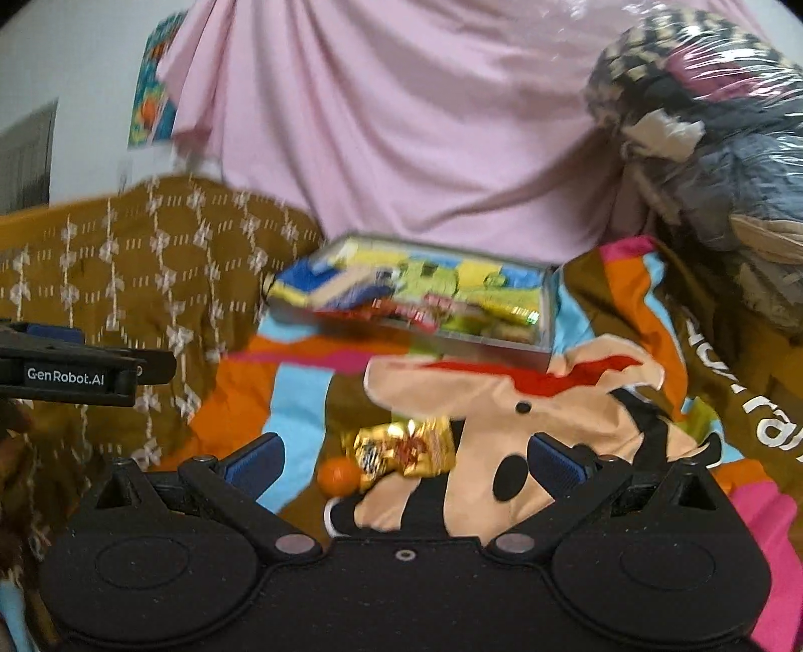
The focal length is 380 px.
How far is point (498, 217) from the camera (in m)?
0.599
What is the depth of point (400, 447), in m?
0.329
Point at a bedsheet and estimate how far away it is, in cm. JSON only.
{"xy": [577, 401], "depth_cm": 32.2}
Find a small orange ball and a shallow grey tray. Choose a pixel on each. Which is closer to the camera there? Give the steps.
Small orange ball: pixel (339, 477), depth ≈ 28.9 cm
Shallow grey tray: pixel (544, 346), depth ≈ 37.7 cm
Comparison: 28.9 < 37.7
Closer to the camera: small orange ball
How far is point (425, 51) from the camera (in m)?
0.505
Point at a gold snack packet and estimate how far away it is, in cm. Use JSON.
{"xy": [404, 447], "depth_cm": 32.9}
